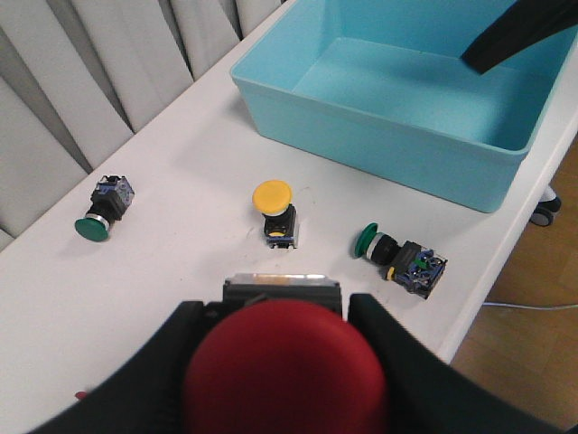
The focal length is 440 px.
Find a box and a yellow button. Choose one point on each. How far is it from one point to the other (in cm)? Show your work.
Box: at (362, 83), depth ≈ 58.4 cm
Yellow button: at (272, 196), depth ≈ 40.8 cm
Gap in the image plane ≈ 18.6 cm
Depth gap = 58.4 − 40.8 = 17.6 cm
Total distance = √(gap in the image plane² + depth gap²) = √(18.6² + 17.6²) = 25.6 cm
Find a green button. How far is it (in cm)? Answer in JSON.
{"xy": [88, 228], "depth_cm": 48.4}
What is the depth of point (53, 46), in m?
0.459
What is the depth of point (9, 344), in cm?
45.0
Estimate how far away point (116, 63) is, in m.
0.530
